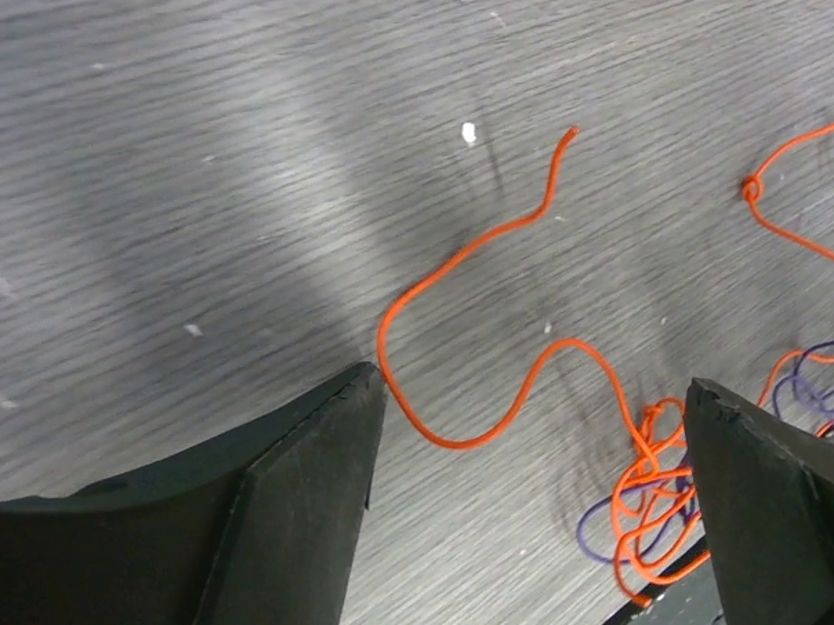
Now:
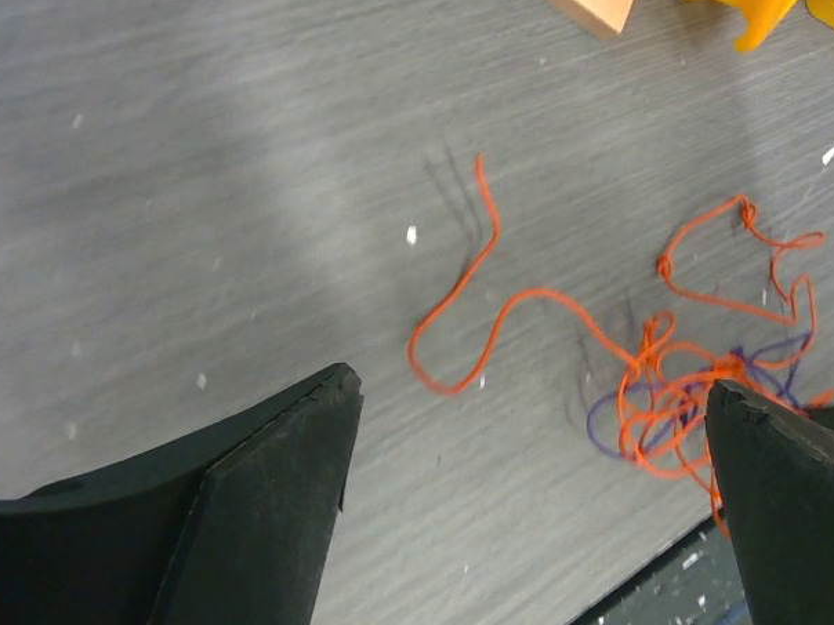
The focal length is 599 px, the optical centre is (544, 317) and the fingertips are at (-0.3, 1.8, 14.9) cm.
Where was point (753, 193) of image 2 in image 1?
out of view
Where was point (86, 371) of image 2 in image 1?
[21, 321]
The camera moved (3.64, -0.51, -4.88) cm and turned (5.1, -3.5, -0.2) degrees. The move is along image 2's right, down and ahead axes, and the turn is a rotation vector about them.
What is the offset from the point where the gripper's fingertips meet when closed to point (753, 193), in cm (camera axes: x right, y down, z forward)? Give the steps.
Same point in image 1: out of view, so can't triangulate
Depth by eye ≈ 29.0 cm
Right of the camera = (x − centre x) × depth ÷ focal length = (753 − 544) × 29.0 ÷ 599 = 10.1 cm
Down from the camera = (y − centre y) × depth ÷ focal length = (193 − 317) × 29.0 ÷ 599 = -6.0 cm
Offset = (right, down, depth) − fingertips = (10.1, -6.0, 29.0) − (-0.3, 1.8, 14.9) = (10.4, -7.8, 14.1) cm
Between the fingers? no
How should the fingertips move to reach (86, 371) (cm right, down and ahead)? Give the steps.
Same point in image 1: (21, 321)
Lens distortion: small
Without the rotation = (21, 321) rotated by (-5.1, 3.5, 0.2) degrees = (80, 371)
Parallax in x = 80 − 86 = -6 px, too small to triangulate
Depth by eye ≈ 16.7 cm
Right of the camera = (x − centre x) × depth ÷ focal length = (86 − 544) × 16.7 ÷ 599 = -12.8 cm
Down from the camera = (y − centre y) × depth ÷ focal length = (371 − 317) × 16.7 ÷ 599 = 1.5 cm
Offset = (right, down, depth) − fingertips = (-12.8, 1.5, 16.7) − (-0.3, 1.8, 14.9) = (-12.5, -0.3, 1.8) cm
Between the fingers? no
